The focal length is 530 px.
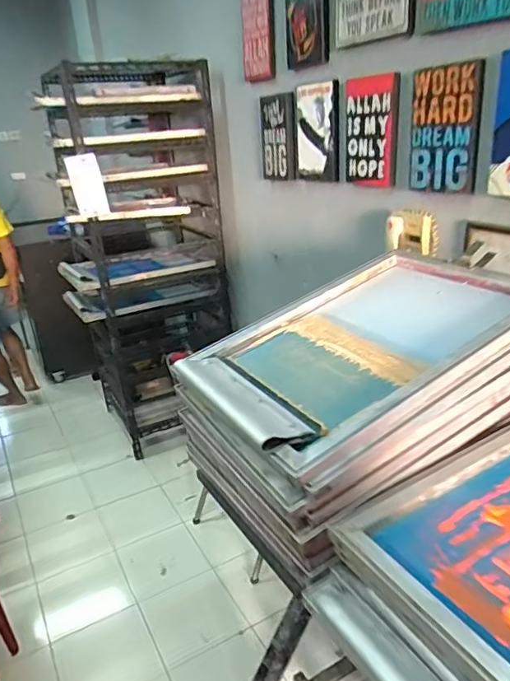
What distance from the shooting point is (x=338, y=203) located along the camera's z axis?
1.959 meters

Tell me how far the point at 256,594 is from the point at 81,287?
1.640 m

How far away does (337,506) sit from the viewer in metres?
0.798

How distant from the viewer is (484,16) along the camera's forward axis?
1232 mm

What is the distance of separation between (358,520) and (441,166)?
41.29 inches

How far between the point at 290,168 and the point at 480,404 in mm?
1475

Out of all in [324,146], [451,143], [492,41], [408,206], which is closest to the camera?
[492,41]

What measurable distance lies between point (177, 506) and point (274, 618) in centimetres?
82.7

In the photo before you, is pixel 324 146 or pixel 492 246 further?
pixel 324 146

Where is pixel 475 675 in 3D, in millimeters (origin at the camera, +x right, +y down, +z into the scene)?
(247, 375, 585)

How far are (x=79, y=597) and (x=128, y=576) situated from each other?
20.5cm

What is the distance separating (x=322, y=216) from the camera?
208.0 cm

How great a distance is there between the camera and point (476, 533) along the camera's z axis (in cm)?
78.6

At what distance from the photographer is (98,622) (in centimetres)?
198.9

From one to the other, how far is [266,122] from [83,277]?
1150 millimetres

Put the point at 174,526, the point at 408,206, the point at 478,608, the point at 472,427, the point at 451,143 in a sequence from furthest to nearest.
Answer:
the point at 174,526 > the point at 408,206 > the point at 451,143 > the point at 472,427 > the point at 478,608

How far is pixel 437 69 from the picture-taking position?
1.399 meters

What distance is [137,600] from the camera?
208.3 cm

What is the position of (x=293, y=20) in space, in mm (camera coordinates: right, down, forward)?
(138, -1144, 1915)

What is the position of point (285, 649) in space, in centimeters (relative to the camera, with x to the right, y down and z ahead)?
(8.2, 83.9, 142.5)

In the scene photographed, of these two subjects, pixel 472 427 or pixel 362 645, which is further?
pixel 472 427

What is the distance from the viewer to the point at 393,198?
165.2 centimetres

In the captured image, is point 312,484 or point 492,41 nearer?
point 312,484
